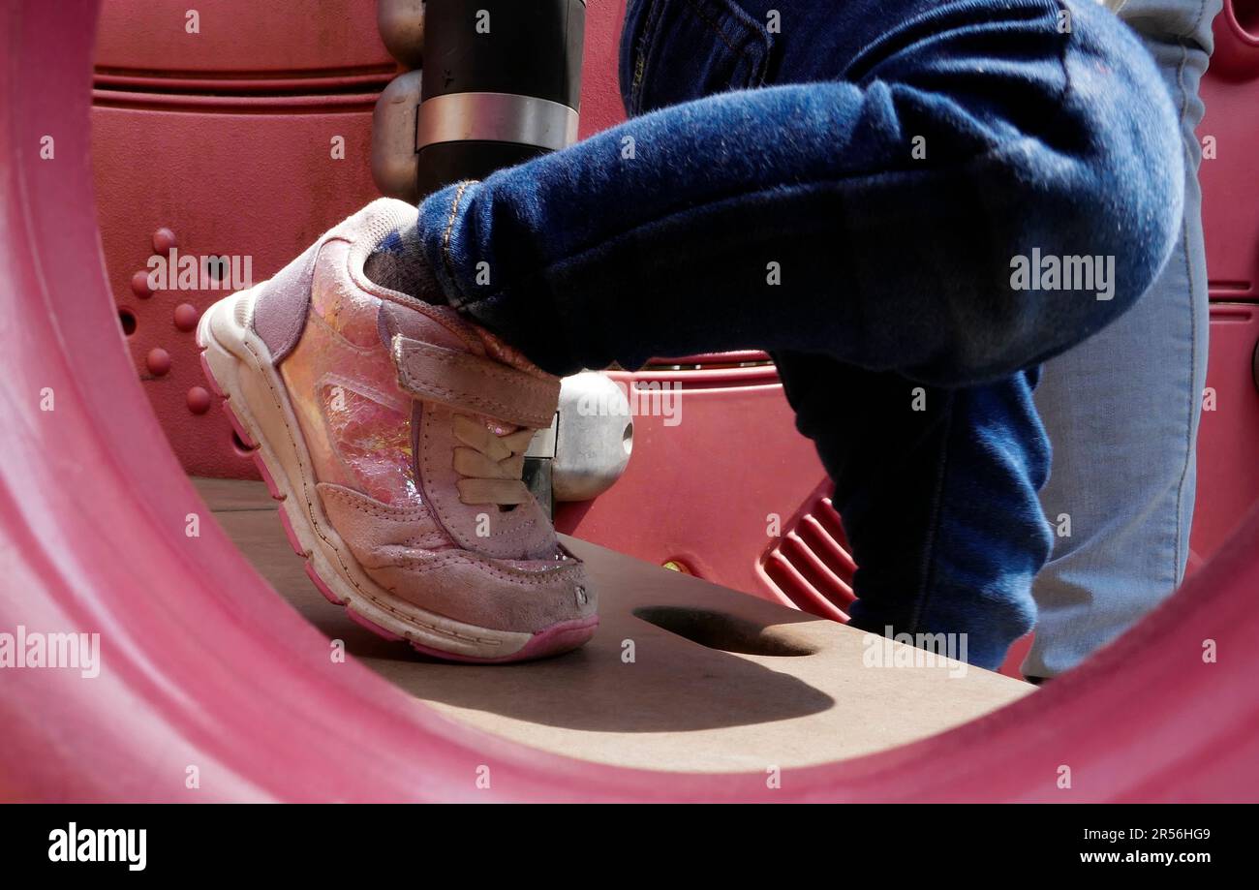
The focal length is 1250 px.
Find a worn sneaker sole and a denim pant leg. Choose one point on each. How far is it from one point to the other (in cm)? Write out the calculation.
Worn sneaker sole: pixel (306, 512), depth ≈ 40.6 cm
Denim pant leg: pixel (931, 499), depth ≈ 48.0 cm
Offset in the image plane ≈ 22.0 cm
Depth offset = 48.0 - 40.6 = 7.4 cm
Total distance = √(offset in the image plane² + depth offset²) = √(22.0² + 7.4²) = 23.2 cm
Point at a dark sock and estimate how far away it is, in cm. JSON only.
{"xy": [404, 267], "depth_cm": 38.2}
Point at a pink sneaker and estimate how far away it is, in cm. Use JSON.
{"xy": [401, 452], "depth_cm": 39.1}
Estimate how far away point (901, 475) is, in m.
0.486
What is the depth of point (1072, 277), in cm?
33.4
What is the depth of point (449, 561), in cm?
38.6
